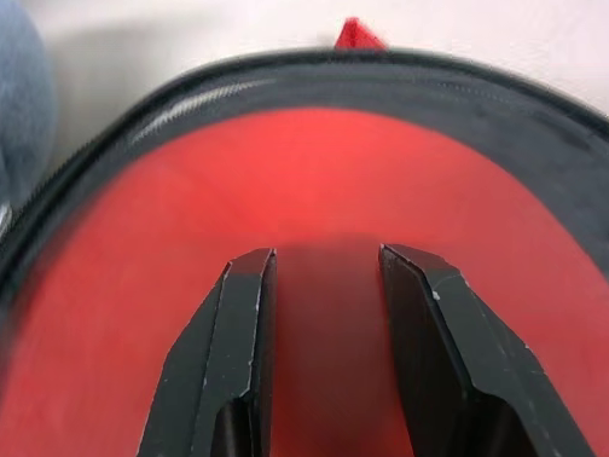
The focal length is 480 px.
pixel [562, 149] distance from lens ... 12 cm
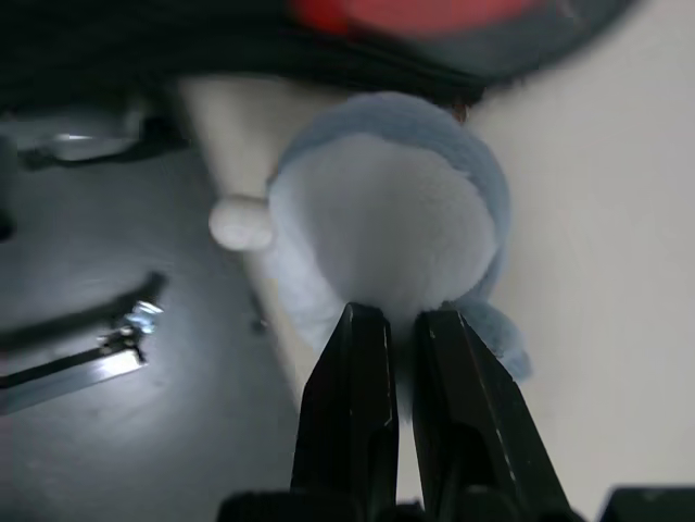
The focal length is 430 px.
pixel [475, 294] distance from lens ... 9 cm
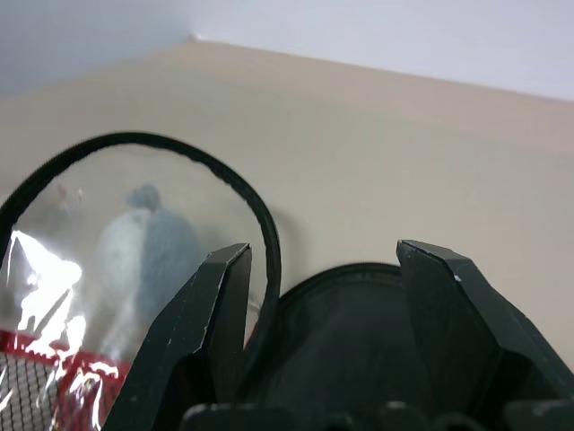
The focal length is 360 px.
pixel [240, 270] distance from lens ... 8 cm
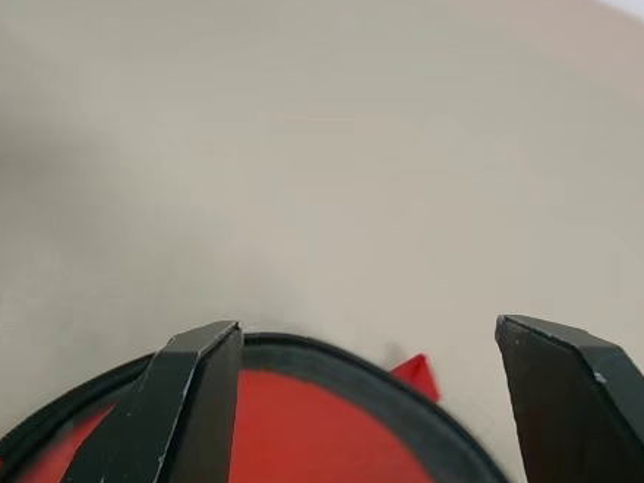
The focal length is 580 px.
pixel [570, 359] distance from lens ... 8 cm
